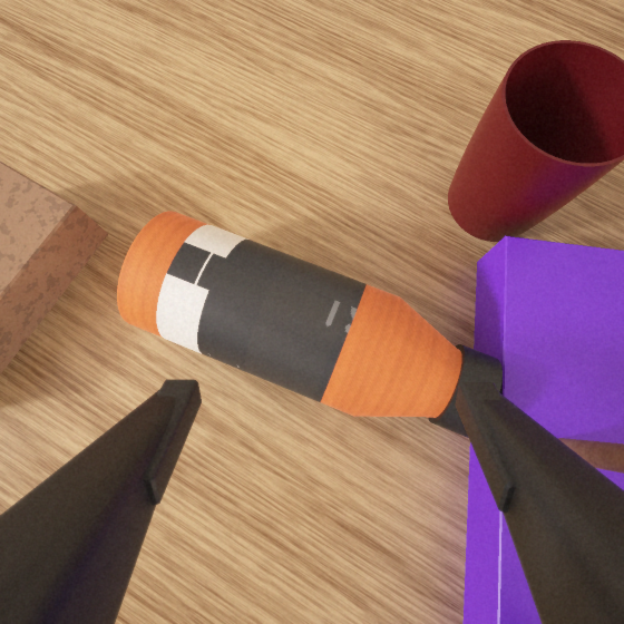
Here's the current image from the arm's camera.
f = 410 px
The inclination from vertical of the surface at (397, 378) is 59 degrees.
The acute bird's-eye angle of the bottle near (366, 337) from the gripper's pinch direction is 21 degrees.
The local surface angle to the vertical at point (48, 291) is 0 degrees.
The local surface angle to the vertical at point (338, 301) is 70 degrees.
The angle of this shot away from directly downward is 14 degrees.
